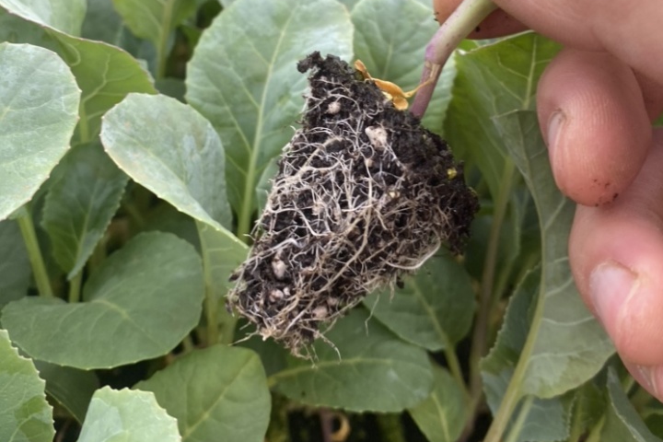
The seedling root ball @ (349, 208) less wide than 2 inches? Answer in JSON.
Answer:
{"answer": true}
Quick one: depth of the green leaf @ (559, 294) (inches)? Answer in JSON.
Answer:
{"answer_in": 8.7}
